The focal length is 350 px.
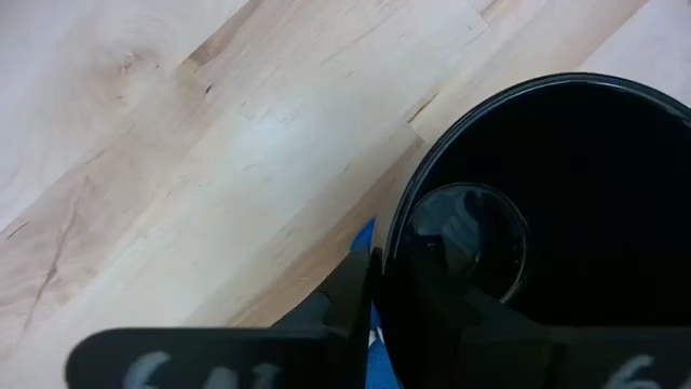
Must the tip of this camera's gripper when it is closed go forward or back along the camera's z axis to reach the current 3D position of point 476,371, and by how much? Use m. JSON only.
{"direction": "back", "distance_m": 0.058}

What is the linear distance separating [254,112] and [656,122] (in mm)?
154

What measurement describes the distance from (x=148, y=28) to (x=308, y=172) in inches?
3.97

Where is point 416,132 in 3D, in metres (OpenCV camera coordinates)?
(0.034, -0.033, 0.176)

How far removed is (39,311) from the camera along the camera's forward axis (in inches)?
6.57

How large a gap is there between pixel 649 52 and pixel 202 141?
0.236 m

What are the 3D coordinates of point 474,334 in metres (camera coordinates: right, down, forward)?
(0.020, 0.022, 0.055)

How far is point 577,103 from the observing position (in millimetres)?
109

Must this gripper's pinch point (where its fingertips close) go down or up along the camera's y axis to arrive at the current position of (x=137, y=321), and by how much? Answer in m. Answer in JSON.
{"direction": "down", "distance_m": 0.042}

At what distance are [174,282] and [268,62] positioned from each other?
0.117m

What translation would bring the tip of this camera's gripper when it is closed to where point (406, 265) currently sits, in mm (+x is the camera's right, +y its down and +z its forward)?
(5, -2, -20)

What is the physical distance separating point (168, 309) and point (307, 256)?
73 mm

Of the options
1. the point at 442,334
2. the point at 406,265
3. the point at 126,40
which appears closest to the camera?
the point at 442,334

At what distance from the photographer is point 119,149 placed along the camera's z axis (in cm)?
16.5

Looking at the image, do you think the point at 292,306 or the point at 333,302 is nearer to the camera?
the point at 333,302

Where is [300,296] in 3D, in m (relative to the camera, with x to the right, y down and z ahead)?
(-0.025, 0.050, 0.177)

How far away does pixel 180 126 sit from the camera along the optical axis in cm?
16.7

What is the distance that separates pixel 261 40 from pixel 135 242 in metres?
0.115

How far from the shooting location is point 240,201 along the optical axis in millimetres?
171

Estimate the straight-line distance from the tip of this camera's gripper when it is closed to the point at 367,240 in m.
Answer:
0.065

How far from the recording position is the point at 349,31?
17.1 cm

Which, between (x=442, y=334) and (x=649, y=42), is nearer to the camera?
(x=442, y=334)

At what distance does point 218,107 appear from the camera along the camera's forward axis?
168 millimetres

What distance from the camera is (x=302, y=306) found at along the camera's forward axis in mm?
67

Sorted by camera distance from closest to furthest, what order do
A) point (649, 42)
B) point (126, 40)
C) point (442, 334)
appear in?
point (442, 334) < point (126, 40) < point (649, 42)

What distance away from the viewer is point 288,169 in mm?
172

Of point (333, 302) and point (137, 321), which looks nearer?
point (333, 302)
